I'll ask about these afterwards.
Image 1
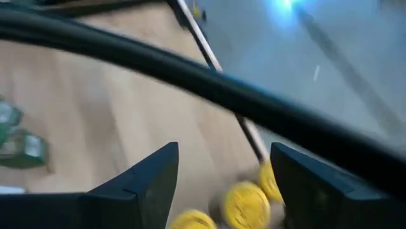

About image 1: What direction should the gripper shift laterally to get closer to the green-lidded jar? left
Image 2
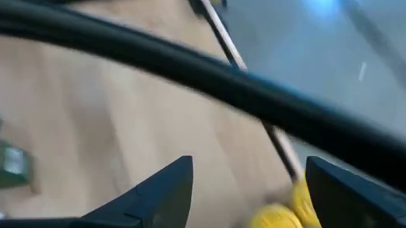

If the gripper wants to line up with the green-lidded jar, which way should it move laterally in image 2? left
